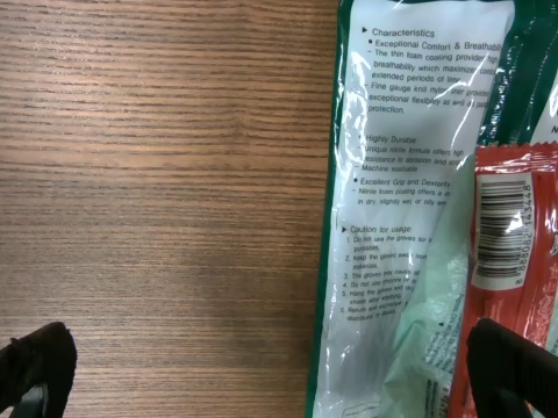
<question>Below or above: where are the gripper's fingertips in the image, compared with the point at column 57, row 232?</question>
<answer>Below.</answer>
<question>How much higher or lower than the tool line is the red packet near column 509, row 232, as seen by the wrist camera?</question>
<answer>2.3 cm up.</answer>
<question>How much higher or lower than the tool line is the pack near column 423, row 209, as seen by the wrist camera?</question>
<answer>1.1 cm up.</answer>
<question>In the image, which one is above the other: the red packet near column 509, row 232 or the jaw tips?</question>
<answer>The red packet near column 509, row 232.</answer>
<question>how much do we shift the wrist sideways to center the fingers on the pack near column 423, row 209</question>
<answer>5.6 cm right.</answer>
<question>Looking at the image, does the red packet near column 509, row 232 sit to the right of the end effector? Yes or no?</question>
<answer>Yes.</answer>
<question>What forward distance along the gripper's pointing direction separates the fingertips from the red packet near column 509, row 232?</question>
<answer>1.6 cm.</answer>
